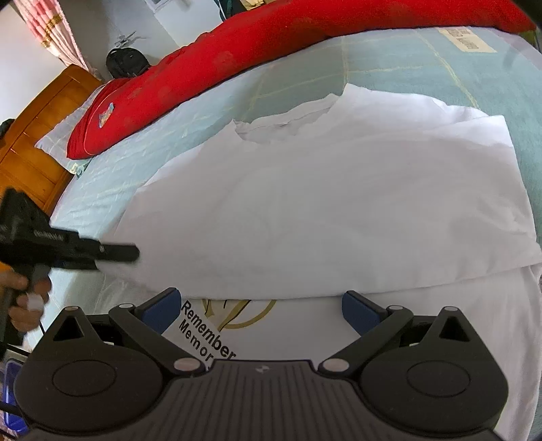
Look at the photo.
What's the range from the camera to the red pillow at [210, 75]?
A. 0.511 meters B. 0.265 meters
A.
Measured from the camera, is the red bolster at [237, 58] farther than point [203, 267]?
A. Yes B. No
A.
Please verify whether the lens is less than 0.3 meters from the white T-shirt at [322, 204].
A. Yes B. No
A.
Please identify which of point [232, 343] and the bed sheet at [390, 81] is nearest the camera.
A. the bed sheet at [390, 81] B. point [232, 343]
B.
